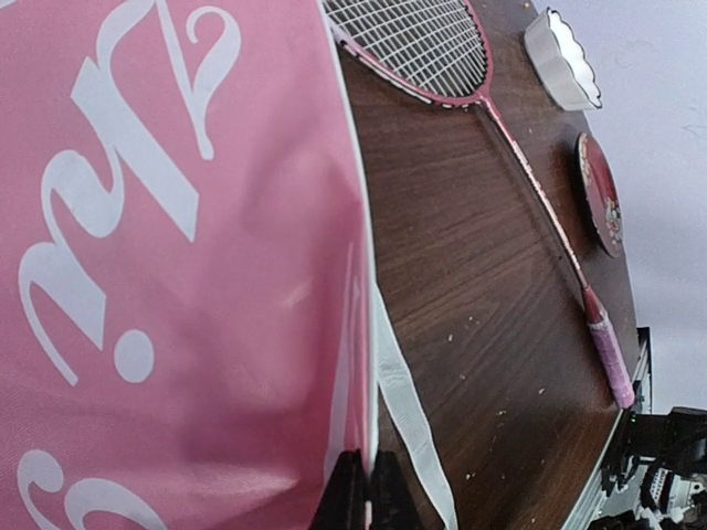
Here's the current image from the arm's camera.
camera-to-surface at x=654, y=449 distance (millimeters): 356
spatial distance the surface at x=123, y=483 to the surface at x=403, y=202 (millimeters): 182
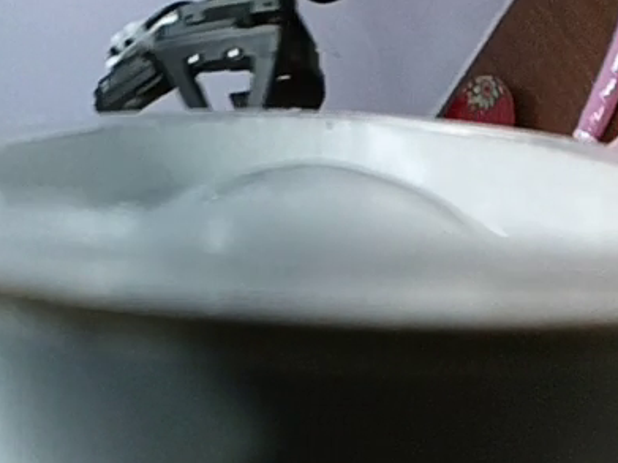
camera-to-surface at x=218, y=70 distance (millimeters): 264
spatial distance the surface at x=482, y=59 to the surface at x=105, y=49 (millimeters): 510
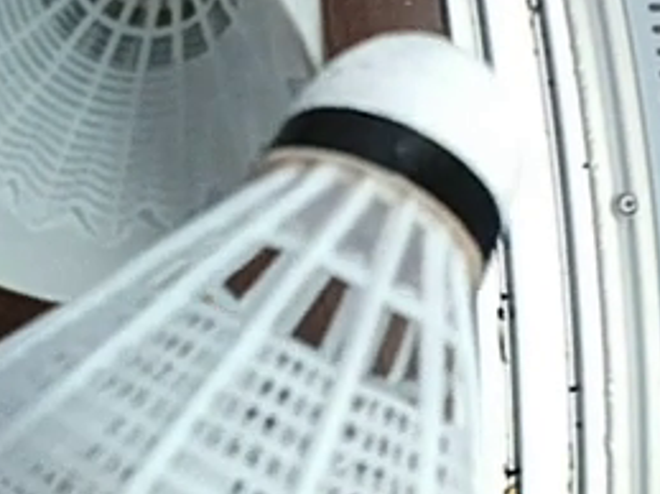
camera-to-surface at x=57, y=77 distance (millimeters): 121
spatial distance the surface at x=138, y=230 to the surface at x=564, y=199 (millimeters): 294
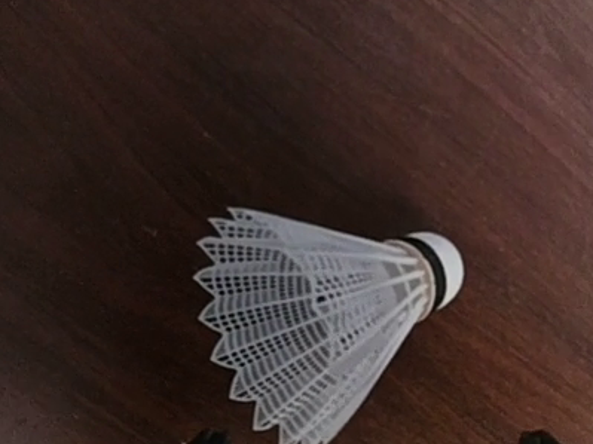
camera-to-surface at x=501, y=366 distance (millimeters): 178
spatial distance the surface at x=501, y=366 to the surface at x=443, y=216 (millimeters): 64
